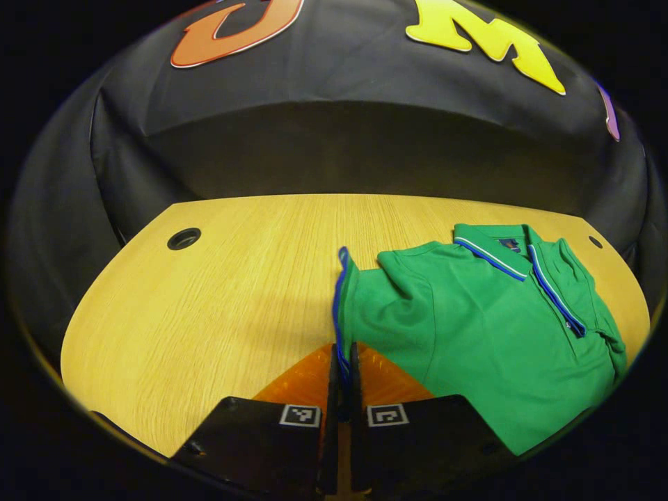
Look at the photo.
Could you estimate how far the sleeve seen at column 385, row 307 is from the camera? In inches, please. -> The depth is 7.1 inches.
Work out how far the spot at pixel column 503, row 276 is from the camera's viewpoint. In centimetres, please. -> About 18.9 centimetres from the camera.
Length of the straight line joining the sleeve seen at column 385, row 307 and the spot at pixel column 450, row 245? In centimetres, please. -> approx 12.1 centimetres
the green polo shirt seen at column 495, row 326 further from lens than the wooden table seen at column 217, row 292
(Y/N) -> N
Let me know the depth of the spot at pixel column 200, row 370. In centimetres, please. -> Its depth is about 12.8 centimetres.
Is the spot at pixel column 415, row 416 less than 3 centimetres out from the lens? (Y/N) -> N
